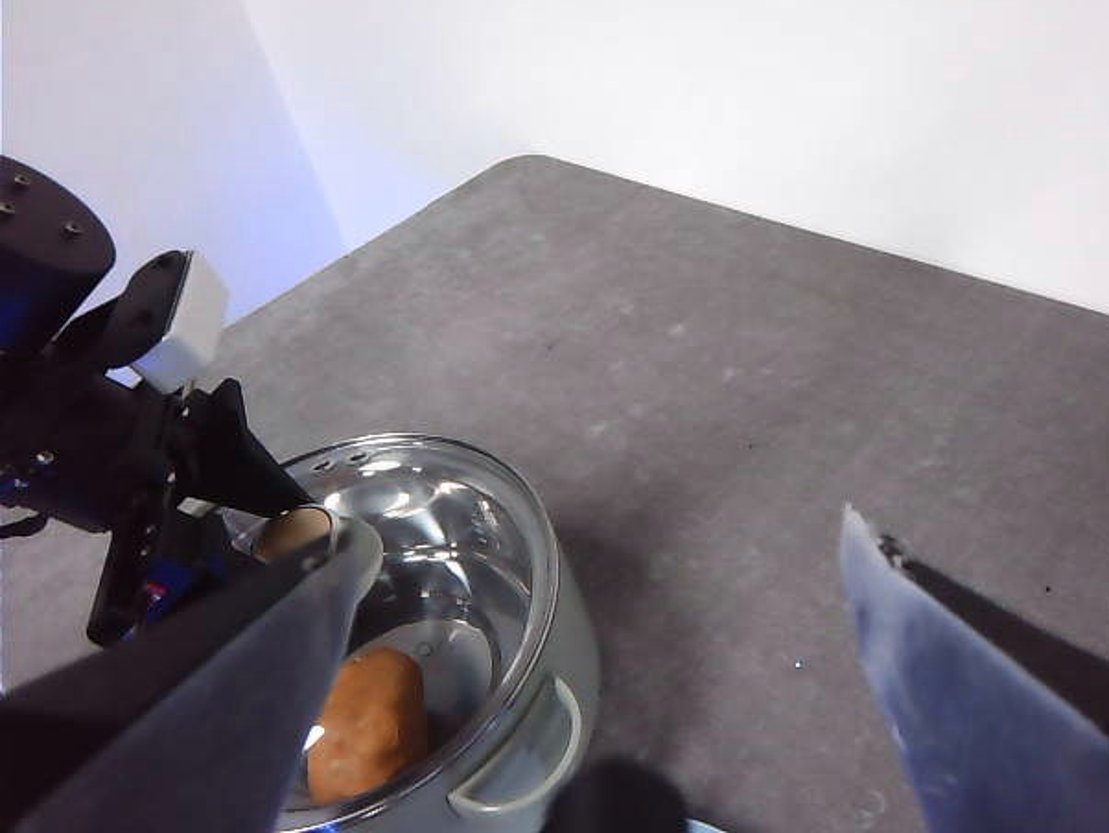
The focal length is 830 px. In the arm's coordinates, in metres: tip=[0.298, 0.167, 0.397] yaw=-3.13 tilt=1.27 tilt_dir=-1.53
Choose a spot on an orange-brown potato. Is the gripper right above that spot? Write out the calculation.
Orange-brown potato: pixel (369, 723)
Going straight down, the gripper lands: below the picture
Error right in the picture ~ -0.144 m
Error up in the picture ~ 0.135 m
Picture right, in the arm's axes = (cos(yaw), sin(yaw)) = (cos(-3.13), sin(-3.13)) = (-1.000, -0.012)
Picture up, in the arm's axes = (-sin(yaw), cos(yaw)) = (0.012, -1.000)
Move = error right * picture right + error up * picture up = -0.144 * (-1.000, -0.012) + 0.135 * (0.012, -1.000) = (0.146, -0.133) m
New position = tip + move = (0.298, 0.167) + (0.146, -0.133) = (0.444, 0.034) m
Distance to move = sqrt(0.146**2 + (-0.133)**2) = 0.197 m
Lined up (within 0.02 m)? 0.197 >= 0.02, so no
